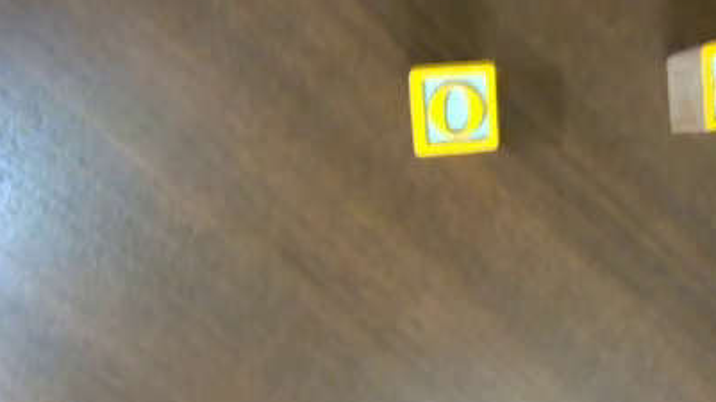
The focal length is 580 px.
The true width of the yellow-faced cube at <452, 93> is 0.031 metres.
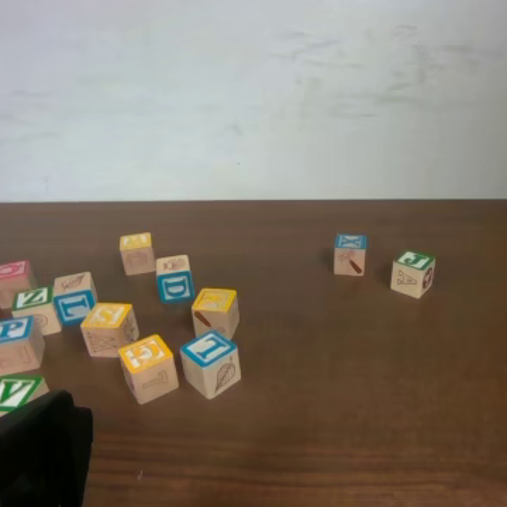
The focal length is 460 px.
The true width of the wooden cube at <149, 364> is 0.034 metres.
